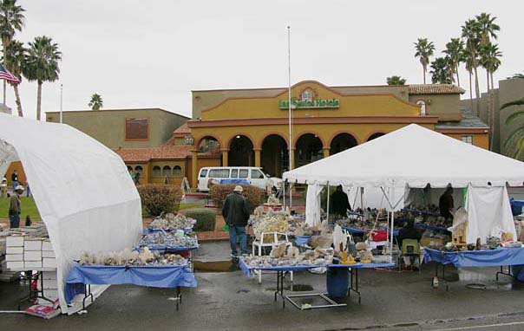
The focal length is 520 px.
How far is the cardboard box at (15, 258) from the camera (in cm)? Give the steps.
Edge pixels: (5, 258), (23, 257)
Physical size ~ 30.2 cm
Size in the image = sqrt((23 - 5)**2 + (258 - 257)**2) = 18 px
Distance from the camera = focal length * physical size / size in the image = 520 * 30.2 / 18 = 872.4 cm
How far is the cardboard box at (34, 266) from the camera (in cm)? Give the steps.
Edge pixels: (24, 266), (41, 265)
Physical size ~ 29.5 cm
Size in the image = sqrt((41 - 24)**2 + (266 - 265)**2) = 17 px
Distance from the camera = focal length * physical size / size in the image = 520 * 29.5 / 17 = 902.4 cm
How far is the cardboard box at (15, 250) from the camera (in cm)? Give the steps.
Edge pixels: (5, 250), (23, 250)
Physical size ~ 29.8 cm
Size in the image = 23 - 5 = 18 px
Distance from the camera = focal length * physical size / size in the image = 520 * 29.8 / 18 = 860.9 cm
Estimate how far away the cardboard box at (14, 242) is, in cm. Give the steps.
Edge pixels: (5, 241), (24, 241)
Physical size ~ 30.6 cm
Size in the image = 24 - 5 = 19 px
Distance from the camera = focal length * physical size / size in the image = 520 * 30.6 / 19 = 837.5 cm
